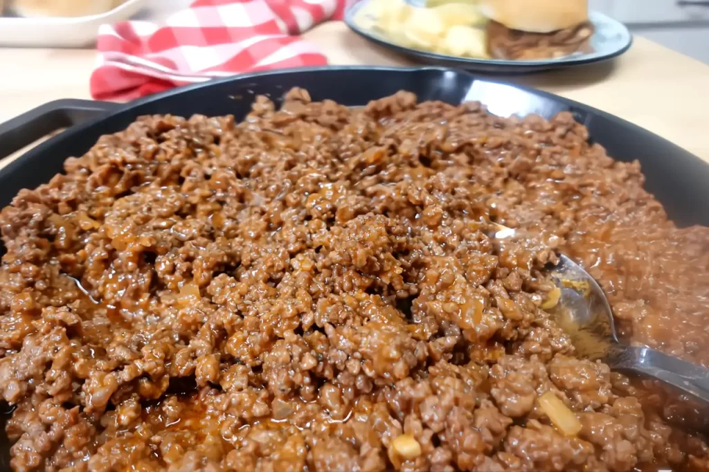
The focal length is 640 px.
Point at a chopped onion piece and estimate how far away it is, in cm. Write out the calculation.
Location: (559, 414)
Edges: (542, 394), (577, 434)
Size in pixels = sqrt((577 - 542)**2 + (434 - 394)**2) = 53 px
Real size ~ 1.7 cm
Depth = focal length * real size / size in pixels = 640 * 1.7 / 53 = 20.5 cm
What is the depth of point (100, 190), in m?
0.268
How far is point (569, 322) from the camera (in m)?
0.244
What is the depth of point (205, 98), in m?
0.308
